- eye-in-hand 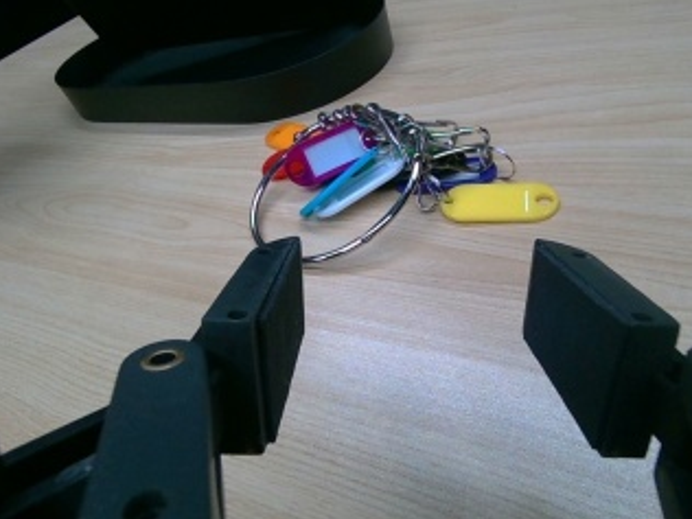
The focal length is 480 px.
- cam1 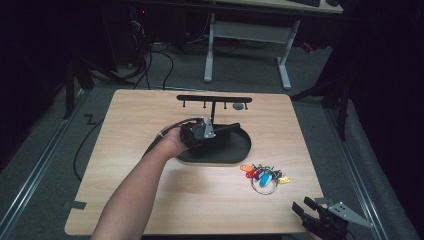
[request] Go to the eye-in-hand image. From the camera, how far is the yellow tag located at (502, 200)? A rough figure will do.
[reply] 19 centimetres
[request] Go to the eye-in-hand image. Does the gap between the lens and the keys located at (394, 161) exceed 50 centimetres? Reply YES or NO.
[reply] NO
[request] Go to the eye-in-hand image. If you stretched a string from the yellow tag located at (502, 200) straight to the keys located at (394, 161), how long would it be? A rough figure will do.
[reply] 5 centimetres
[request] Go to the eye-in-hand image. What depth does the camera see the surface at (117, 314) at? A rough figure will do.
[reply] 22 centimetres
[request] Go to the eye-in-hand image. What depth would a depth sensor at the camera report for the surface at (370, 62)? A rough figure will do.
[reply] 31 centimetres
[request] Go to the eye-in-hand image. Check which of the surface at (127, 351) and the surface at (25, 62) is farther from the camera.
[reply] the surface at (25, 62)
